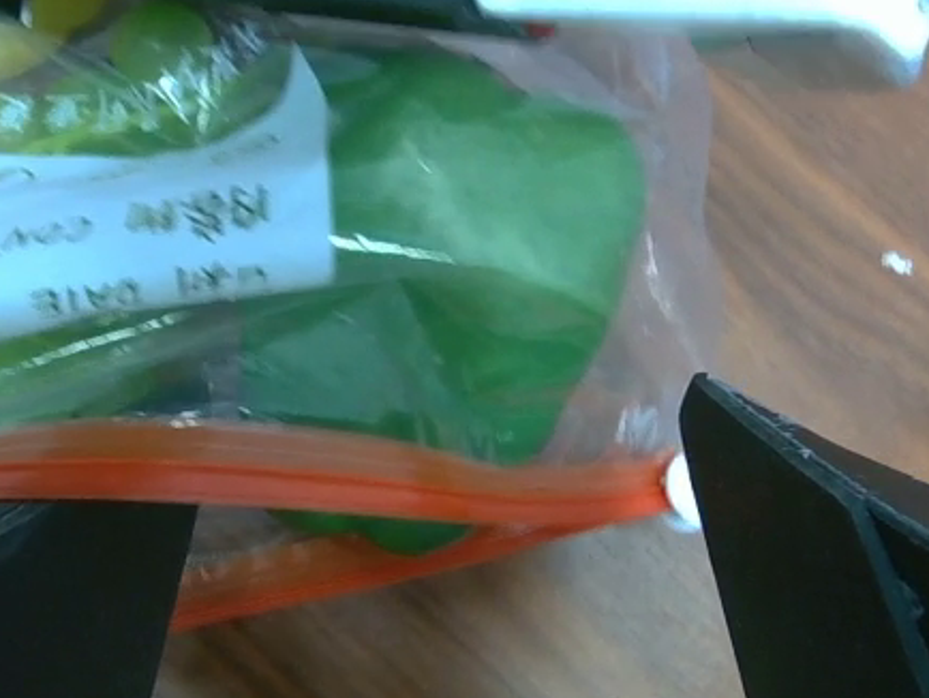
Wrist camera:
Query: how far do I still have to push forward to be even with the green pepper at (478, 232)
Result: 16 millimeters.
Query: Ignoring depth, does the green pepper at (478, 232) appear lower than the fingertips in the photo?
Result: No.
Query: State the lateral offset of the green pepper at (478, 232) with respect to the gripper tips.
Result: 6 millimeters to the right.
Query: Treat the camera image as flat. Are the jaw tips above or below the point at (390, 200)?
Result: Below.
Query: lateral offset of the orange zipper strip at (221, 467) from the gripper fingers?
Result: 33 millimeters to the left.
